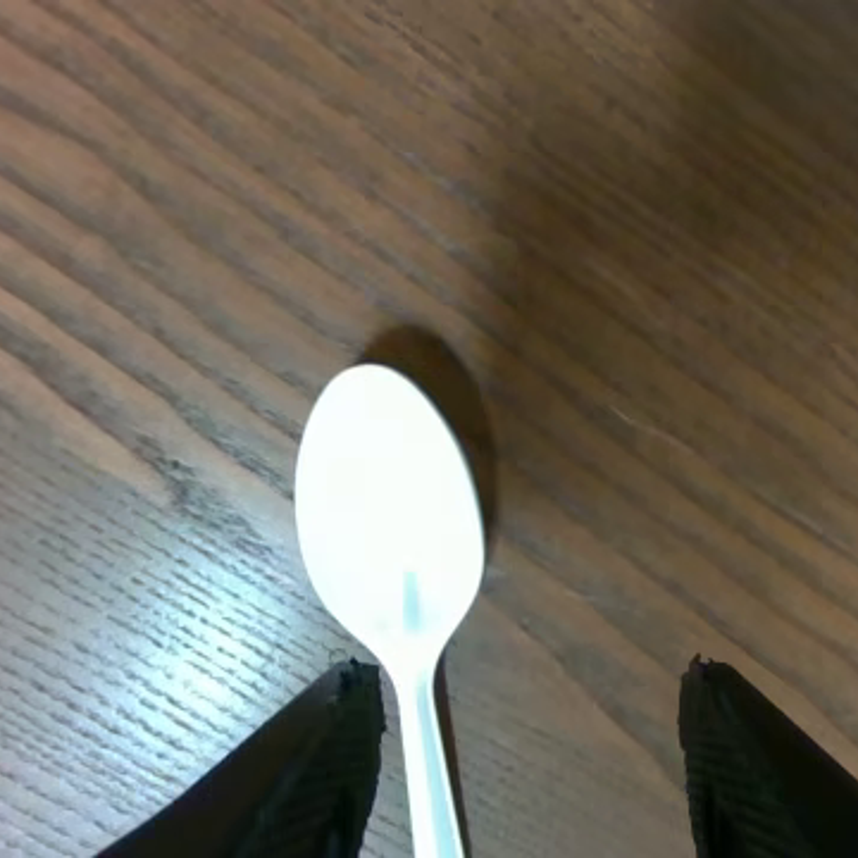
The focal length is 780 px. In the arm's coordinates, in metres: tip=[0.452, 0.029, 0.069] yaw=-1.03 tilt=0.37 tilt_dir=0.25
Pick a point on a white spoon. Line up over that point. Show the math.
White spoon: at (387, 501)
Where the gripper would land: (481, 555)
Error right in the picture ≈ -0.020 m
Error up in the picture ≈ 0.011 m
Picture right, in the arm's axes = (cos(yaw), sin(yaw)) = (cos(-1.03), sin(-1.03)) = (0.515, -0.857)
Picture up, in the arm's axes = (-sin(yaw), cos(yaw)) = (0.857, 0.515)
Move = error right × picture right + error up × picture up = -0.020 × (0.515, -0.857) + 0.011 × (0.857, 0.515) = (-0.001, 0.023) m
Target = tip + move = (0.452, 0.029) + (-0.001, 0.023) = (0.451, 0.052) m
Distance to move = √((-0.001)² + 0.023²) = 0.023 m
Lined up already (within 0.02 m)? 0.023 ≥ 0.02, so no
